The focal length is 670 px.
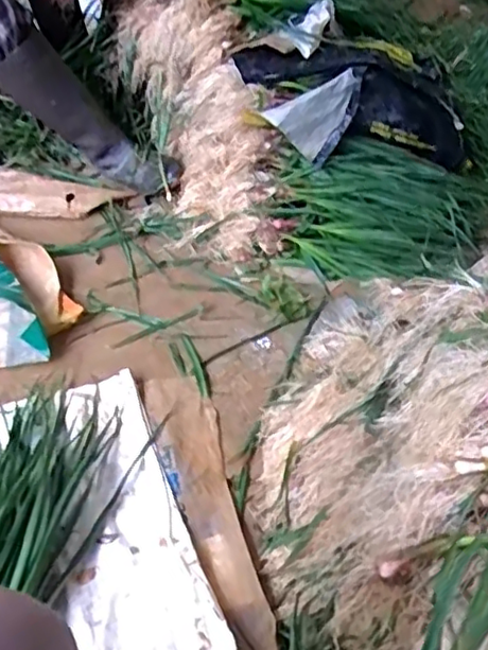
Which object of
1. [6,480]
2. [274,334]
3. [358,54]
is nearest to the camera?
[6,480]

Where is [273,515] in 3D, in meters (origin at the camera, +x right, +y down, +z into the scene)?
(0.039, 0.251, 0.886)

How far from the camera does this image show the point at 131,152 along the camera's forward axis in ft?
4.372

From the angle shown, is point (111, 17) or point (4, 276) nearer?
point (4, 276)

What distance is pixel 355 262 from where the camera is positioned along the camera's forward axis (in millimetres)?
1250

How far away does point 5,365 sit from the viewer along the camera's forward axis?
110.5 centimetres

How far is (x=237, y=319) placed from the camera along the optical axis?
1.191 metres

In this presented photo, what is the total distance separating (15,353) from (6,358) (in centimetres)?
1.7

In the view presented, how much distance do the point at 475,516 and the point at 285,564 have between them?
369 mm

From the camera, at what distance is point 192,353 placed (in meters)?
1.127

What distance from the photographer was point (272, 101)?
3.929 feet

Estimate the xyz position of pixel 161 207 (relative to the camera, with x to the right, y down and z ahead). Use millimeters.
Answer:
(-162, -235, 1343)

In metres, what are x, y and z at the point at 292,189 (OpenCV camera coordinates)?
(0.090, -0.252, 1.233)

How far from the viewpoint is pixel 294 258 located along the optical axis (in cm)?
124.4

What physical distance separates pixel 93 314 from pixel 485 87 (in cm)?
125.9

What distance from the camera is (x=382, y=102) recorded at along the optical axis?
1.257 metres

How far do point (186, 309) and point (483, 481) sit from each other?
757 millimetres

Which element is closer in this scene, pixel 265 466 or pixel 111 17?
pixel 265 466

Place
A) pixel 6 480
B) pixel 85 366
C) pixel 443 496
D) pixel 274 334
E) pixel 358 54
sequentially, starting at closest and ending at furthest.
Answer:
pixel 443 496 < pixel 6 480 < pixel 85 366 < pixel 274 334 < pixel 358 54

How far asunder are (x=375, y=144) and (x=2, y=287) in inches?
29.29

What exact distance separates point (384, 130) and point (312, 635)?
92.4 centimetres

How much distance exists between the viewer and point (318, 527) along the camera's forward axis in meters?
0.792
